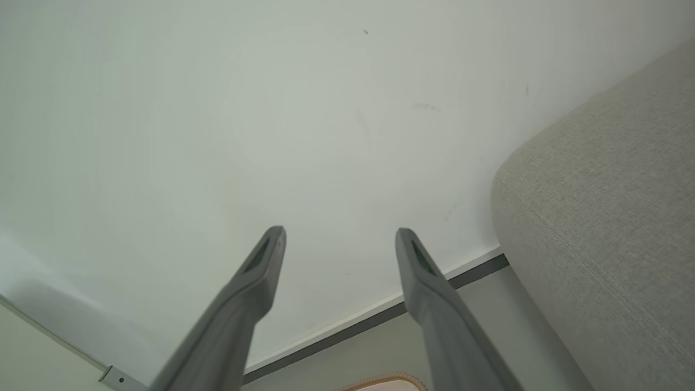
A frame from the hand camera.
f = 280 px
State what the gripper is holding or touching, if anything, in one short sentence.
The gripper is open and isn't holding anything.

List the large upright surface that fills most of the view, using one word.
Wall

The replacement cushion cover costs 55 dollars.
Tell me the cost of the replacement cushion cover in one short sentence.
The replacement cushion cover costs 55 dollars.

Which is further into the scene, the surface at <563, 372> or the surface at <190, 146>?
surface at <190, 146>

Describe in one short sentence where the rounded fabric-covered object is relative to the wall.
The grey fabric-covered object is next to the white wall.

